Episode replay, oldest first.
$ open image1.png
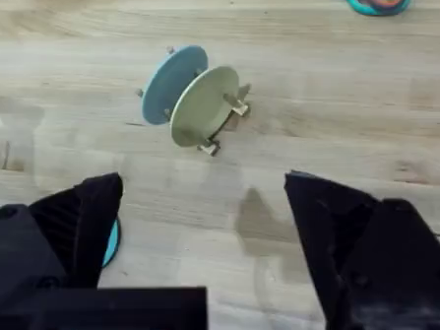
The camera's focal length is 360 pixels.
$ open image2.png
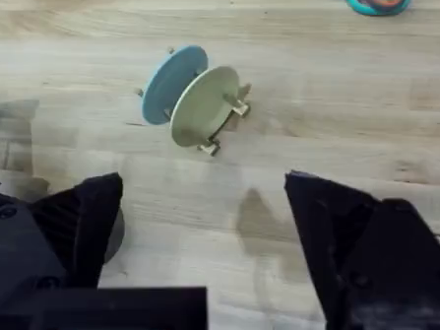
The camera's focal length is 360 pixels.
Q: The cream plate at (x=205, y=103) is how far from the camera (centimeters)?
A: 43.6 centimetres
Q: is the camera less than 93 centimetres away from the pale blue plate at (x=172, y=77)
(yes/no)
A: yes
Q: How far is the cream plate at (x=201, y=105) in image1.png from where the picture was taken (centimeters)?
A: 43.2 centimetres
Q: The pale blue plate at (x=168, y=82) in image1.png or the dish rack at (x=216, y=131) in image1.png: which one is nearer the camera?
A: the pale blue plate
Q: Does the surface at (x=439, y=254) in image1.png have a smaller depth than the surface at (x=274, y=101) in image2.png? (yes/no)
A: yes
